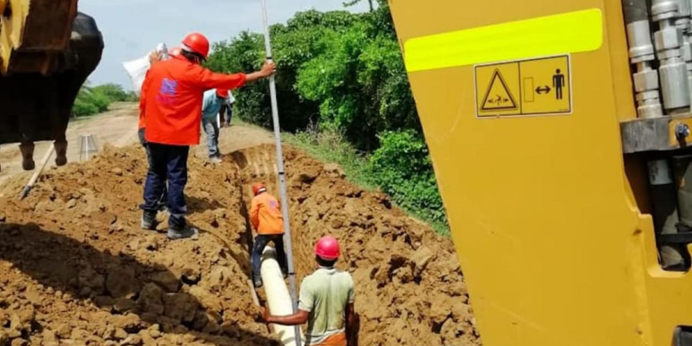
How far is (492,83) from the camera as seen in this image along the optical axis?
2570 millimetres

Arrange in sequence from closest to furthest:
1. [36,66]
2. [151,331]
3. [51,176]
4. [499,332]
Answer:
1. [499,332]
2. [36,66]
3. [151,331]
4. [51,176]

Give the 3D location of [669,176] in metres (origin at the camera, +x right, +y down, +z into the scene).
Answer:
(0.97, 0.01, 2.28)

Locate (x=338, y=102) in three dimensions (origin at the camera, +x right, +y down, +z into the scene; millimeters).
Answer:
(-172, -1686, 18172)

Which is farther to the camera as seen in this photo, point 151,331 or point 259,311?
point 259,311

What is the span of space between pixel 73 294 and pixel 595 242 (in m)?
5.02

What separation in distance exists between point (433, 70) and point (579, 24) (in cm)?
58

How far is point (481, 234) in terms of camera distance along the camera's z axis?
2.70m

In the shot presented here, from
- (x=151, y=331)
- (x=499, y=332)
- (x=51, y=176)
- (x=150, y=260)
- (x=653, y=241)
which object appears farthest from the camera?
(x=51, y=176)

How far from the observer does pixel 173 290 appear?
7.16 metres

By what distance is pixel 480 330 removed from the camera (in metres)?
2.79

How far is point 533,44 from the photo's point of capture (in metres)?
2.43

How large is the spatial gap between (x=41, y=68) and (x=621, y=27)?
3687 millimetres

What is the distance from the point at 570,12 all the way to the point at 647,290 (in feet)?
2.86

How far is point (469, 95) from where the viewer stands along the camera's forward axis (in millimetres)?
2639

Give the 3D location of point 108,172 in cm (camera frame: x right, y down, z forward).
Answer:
(-333, 0, 1069)

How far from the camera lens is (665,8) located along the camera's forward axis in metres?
2.25

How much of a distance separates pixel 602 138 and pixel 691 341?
0.64 meters

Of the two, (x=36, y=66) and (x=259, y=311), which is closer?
(x=36, y=66)

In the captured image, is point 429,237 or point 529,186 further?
point 429,237

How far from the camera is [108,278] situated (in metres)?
6.67

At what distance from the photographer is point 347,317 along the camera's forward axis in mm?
6293

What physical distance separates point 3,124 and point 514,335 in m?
3.94
